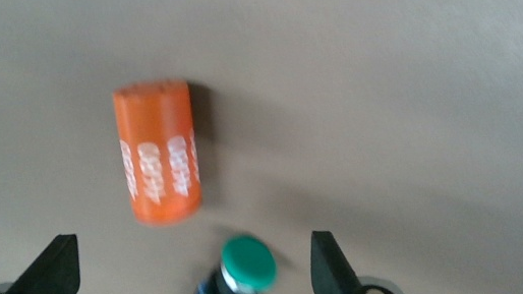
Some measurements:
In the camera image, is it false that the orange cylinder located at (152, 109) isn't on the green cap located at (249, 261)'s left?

yes

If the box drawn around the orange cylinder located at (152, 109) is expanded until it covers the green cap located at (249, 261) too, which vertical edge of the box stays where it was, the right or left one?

left

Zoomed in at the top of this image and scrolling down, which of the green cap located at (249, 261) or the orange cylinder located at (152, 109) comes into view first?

the orange cylinder

